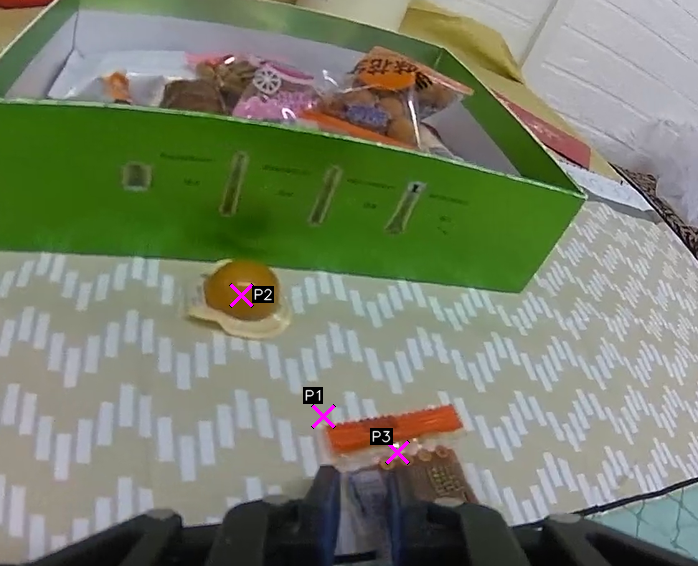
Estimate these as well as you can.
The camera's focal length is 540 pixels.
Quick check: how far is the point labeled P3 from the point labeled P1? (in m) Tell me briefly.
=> approx 0.029 meters
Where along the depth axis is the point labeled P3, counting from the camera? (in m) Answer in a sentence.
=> The point labeled P3 sits about 0.181 meters away.
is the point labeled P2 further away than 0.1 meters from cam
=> Yes.
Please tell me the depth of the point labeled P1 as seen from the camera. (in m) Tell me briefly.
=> Approximately 0.187 meters.
